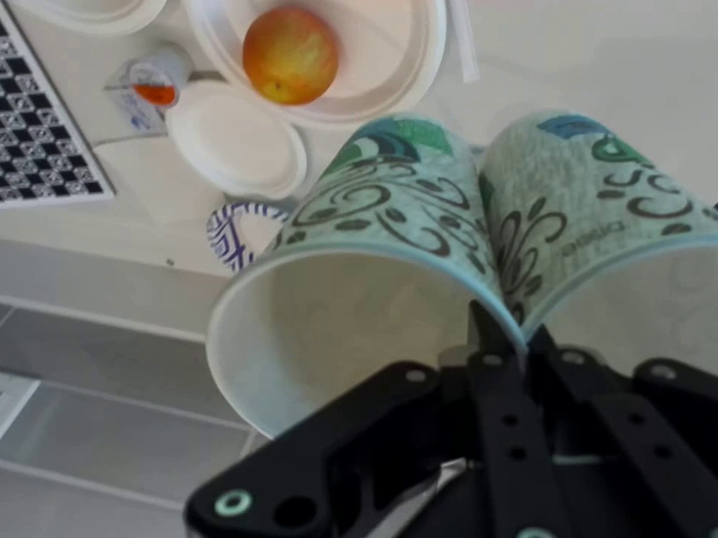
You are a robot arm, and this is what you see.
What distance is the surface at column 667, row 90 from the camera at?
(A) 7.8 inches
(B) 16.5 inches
B
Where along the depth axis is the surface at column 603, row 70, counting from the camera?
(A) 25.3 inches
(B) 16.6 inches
B
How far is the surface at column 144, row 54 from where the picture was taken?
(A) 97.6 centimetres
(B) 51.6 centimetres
B
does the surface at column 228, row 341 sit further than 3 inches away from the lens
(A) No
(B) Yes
B
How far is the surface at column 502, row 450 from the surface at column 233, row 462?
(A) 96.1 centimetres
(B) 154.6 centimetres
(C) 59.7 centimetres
C
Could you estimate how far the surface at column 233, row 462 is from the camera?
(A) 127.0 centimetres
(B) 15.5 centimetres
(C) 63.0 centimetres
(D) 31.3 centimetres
C
